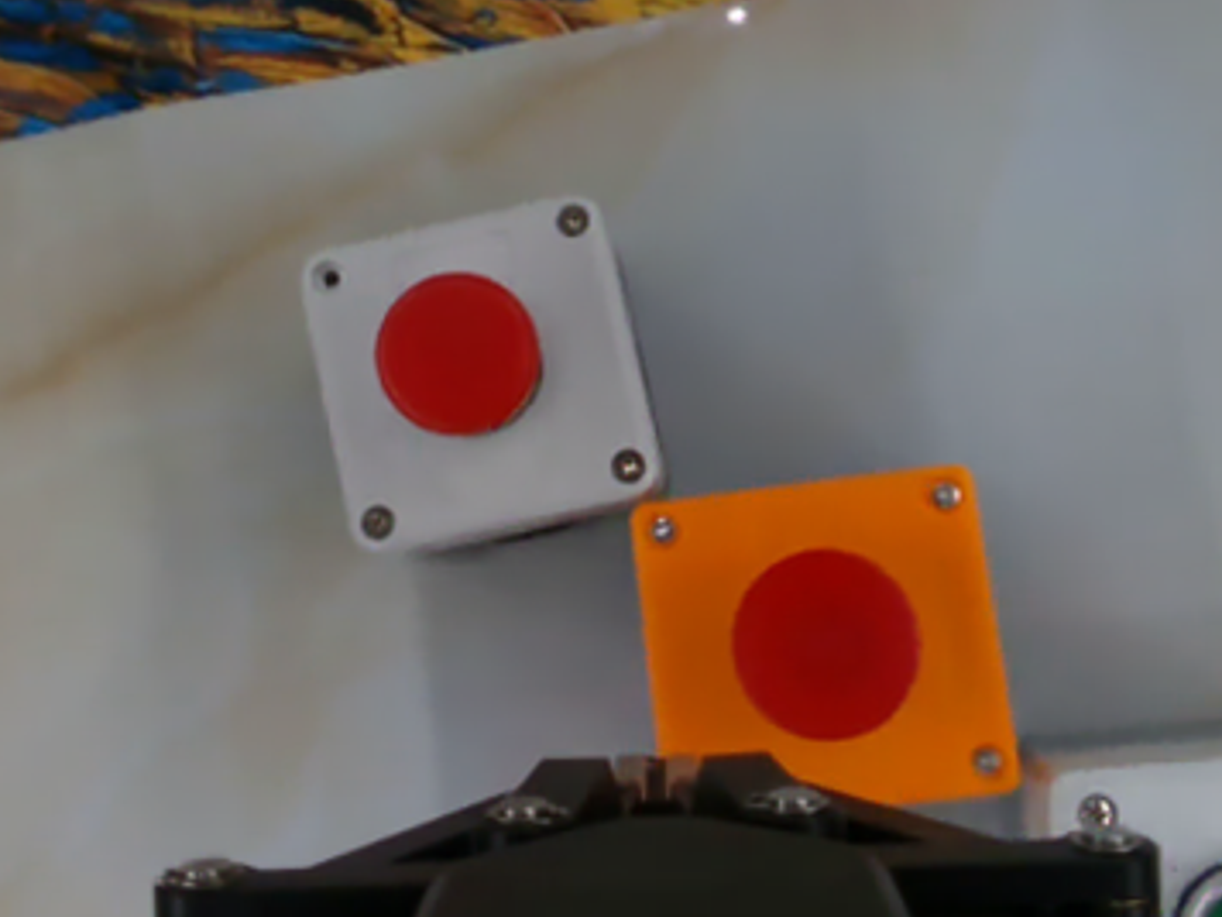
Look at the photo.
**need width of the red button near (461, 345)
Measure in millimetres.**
Looks like 35 mm.

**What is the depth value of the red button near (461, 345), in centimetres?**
The depth is 32.8 cm.

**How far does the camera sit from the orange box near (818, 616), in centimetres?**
It's roughly 32.7 cm from the lens.

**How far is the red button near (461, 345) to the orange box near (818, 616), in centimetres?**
Estimated: 9.5 cm.

